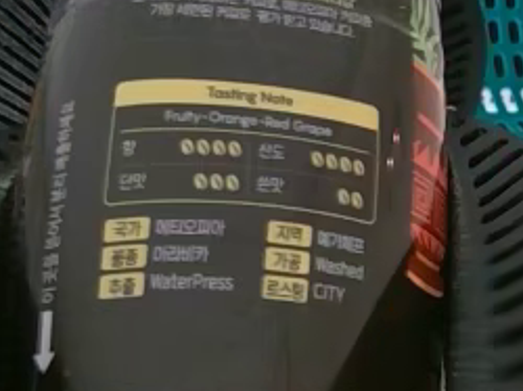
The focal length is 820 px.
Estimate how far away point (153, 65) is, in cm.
9.5
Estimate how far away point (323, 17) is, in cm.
9.9
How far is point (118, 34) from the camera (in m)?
0.097
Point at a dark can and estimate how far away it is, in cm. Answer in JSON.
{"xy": [235, 176], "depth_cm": 9.0}
